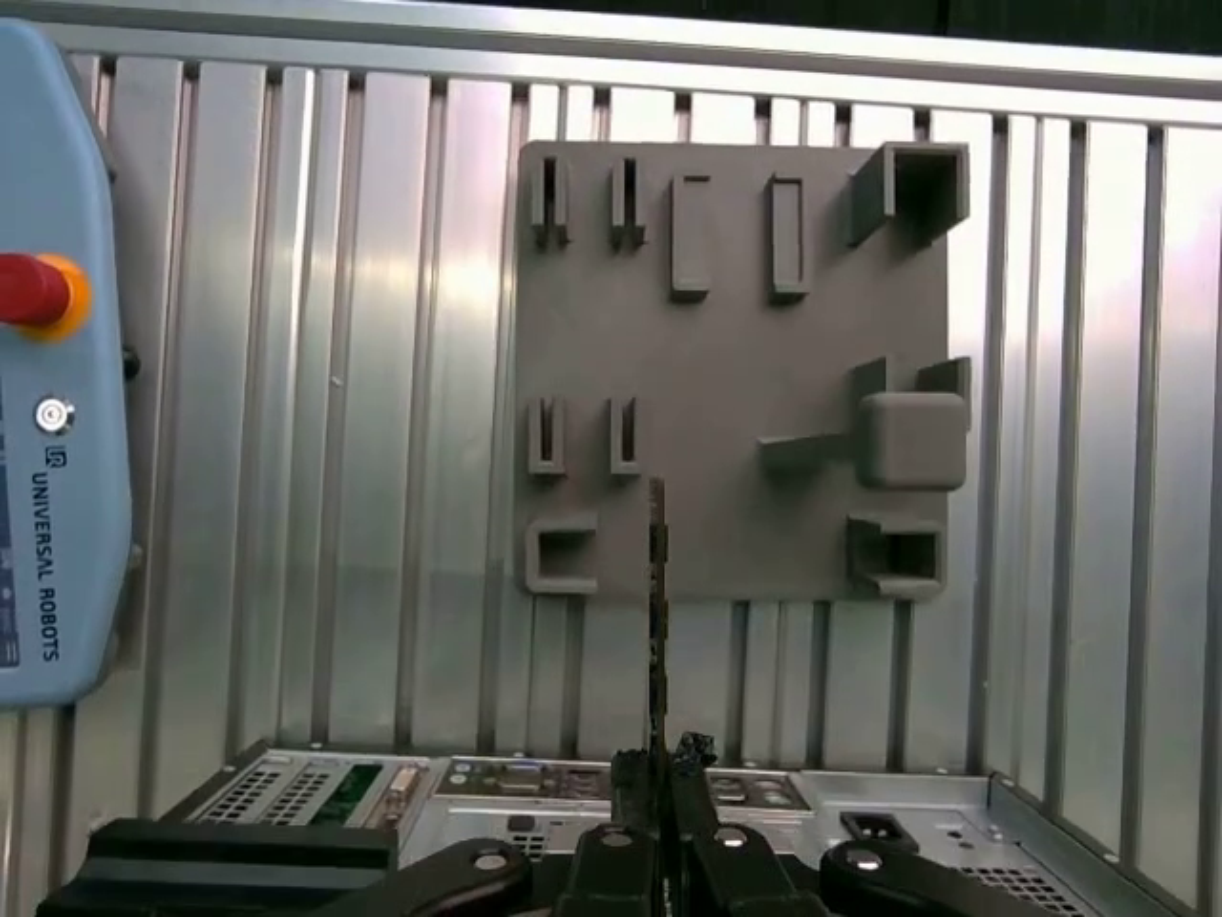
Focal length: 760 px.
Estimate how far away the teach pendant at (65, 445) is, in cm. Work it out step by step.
Physical span: about 27.6 cm
Endpoints: (65, 60), (65, 703)
Span in the image = 703 - 60 = 643 px
Distance = focal length * physical span / span in the image = 760 * 27.6 / 643 = 32.6 cm
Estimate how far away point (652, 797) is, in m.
0.144
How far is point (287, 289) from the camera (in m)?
0.359
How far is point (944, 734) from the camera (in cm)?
36.6
